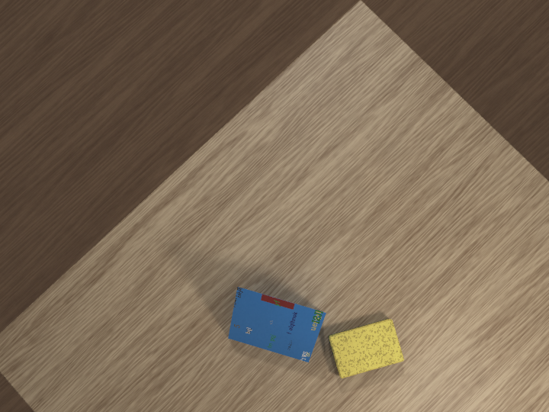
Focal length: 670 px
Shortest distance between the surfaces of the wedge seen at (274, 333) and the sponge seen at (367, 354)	2.0 centimetres
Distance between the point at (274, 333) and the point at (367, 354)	15.1 centimetres
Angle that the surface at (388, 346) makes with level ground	0 deg
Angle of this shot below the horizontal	82 deg
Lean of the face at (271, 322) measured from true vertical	37 deg
